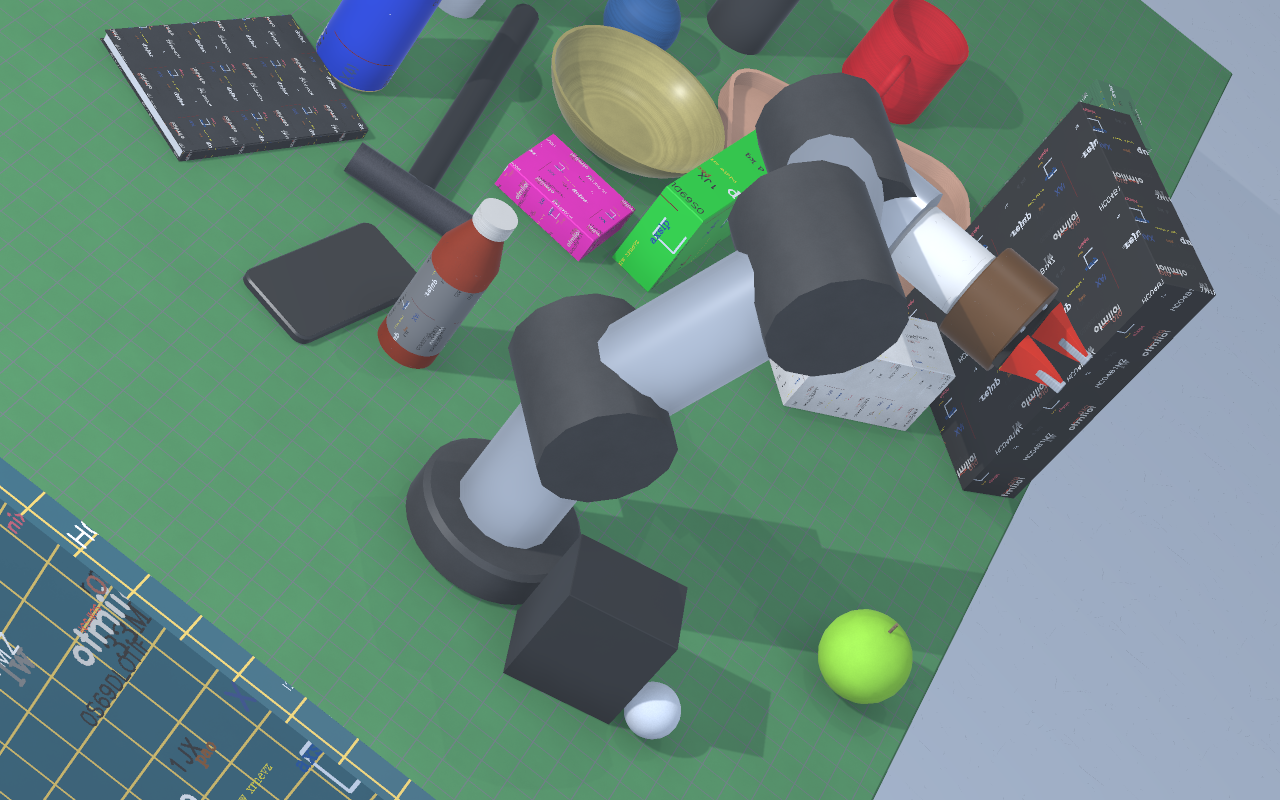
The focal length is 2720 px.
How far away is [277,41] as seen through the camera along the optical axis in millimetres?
2160

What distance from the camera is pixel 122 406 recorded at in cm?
184.0

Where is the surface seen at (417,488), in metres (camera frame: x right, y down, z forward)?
(-0.156, 0.062, 1.904)

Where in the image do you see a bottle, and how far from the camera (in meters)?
[447,286], 1.957 meters

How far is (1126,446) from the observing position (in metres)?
3.986

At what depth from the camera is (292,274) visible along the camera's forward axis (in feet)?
6.559

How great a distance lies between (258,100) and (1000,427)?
0.660 m

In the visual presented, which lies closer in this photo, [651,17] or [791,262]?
[791,262]

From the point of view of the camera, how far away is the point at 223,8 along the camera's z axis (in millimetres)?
2168

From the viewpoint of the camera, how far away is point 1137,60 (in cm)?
292.5

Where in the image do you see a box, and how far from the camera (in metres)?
[1107,293], 2.156 metres

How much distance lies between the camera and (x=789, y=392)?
7.261 ft

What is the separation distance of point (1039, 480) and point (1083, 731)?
43.8 cm

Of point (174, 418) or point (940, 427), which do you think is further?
point (940, 427)

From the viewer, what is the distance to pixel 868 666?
1987 millimetres

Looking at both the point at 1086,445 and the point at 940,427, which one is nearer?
the point at 940,427

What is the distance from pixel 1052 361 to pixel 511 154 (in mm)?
474

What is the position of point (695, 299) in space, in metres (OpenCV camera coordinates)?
(0.036, -0.066, 1.782)

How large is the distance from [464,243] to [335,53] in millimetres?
304
